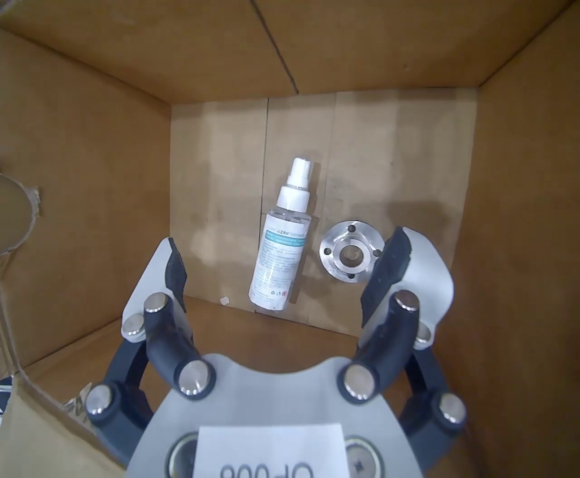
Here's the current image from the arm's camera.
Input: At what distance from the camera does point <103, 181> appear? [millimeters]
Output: 179
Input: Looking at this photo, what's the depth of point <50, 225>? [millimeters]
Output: 147
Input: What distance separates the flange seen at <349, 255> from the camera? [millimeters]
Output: 177
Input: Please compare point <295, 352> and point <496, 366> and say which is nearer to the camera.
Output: point <496, 366>
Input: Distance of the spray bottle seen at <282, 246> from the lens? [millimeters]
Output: 180
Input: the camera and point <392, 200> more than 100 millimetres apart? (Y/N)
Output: Y
